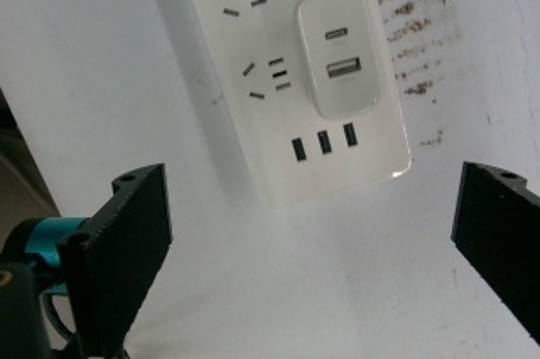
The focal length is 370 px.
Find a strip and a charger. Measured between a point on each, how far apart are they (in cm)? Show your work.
Strip: at (269, 128), depth ≈ 19.2 cm
Charger: at (338, 49), depth ≈ 18.1 cm
Offset in the image plane ≈ 5.1 cm
Depth offset = 19.2 - 18.1 = 1.1 cm
Straight-line distance = √(offset in the image plane² + depth offset²) = √(5.1² + 1.1²) = 5.2 cm
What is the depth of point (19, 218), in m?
0.364
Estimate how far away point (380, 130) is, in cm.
19.1
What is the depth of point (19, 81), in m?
0.216
